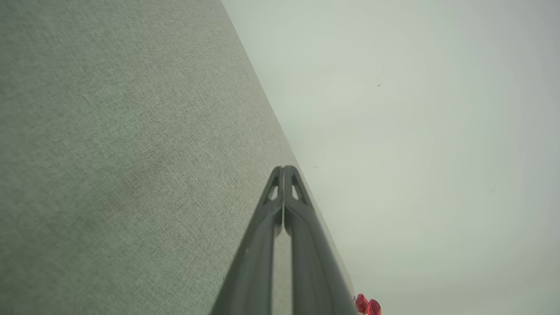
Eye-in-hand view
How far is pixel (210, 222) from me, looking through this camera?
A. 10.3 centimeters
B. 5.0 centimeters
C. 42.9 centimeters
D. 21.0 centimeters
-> D.
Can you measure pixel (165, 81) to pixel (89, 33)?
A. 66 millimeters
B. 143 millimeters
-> A.
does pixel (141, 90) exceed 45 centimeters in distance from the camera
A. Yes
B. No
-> B.
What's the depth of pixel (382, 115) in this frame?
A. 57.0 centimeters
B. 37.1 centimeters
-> A.
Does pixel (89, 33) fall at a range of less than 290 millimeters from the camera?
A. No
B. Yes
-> B.
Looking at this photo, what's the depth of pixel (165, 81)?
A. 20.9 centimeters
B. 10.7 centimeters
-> A.
